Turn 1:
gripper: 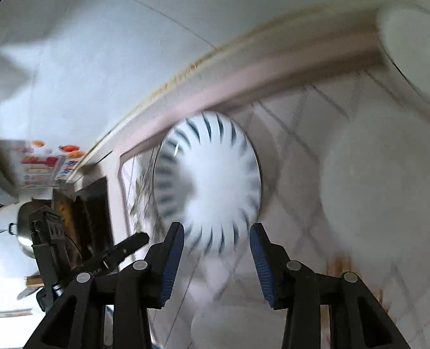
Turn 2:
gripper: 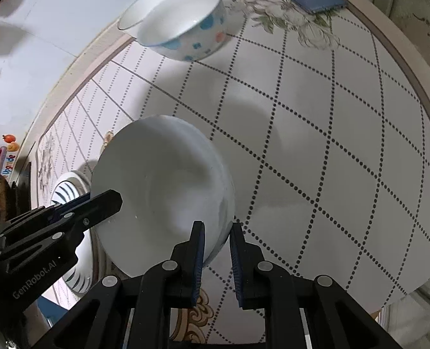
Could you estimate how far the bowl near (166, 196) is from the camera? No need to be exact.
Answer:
169 millimeters
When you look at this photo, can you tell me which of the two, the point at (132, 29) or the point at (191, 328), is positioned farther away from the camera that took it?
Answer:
The point at (132, 29)
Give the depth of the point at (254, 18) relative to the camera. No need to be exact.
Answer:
193 millimeters
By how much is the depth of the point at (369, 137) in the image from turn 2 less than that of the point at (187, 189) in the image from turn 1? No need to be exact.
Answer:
151 millimeters
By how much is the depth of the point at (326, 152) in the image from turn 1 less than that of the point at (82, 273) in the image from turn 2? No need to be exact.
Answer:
34 millimeters
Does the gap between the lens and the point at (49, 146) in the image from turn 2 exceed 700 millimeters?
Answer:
No
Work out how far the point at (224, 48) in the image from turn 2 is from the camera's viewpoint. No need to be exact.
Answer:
204 millimeters
